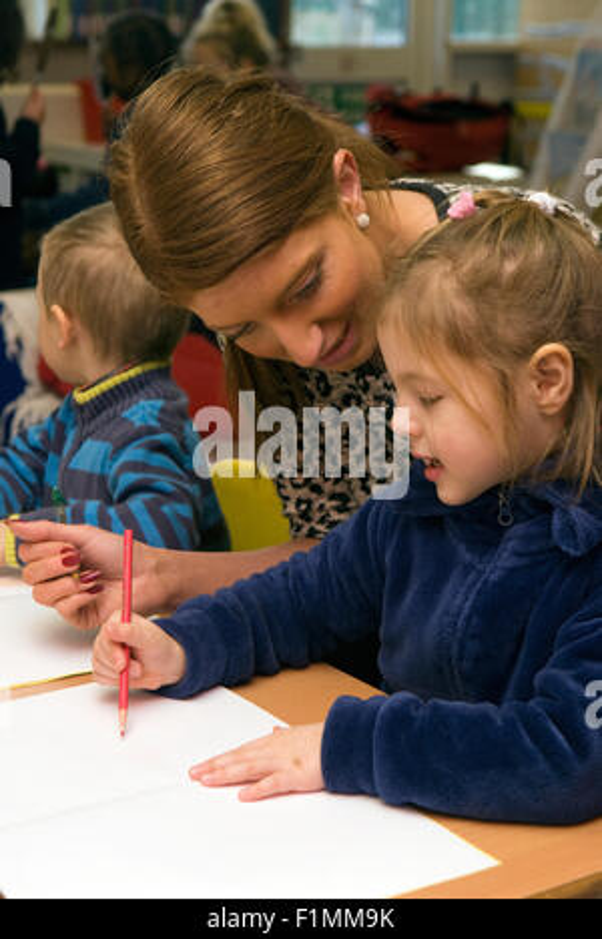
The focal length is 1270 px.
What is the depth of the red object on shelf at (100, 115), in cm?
450.0
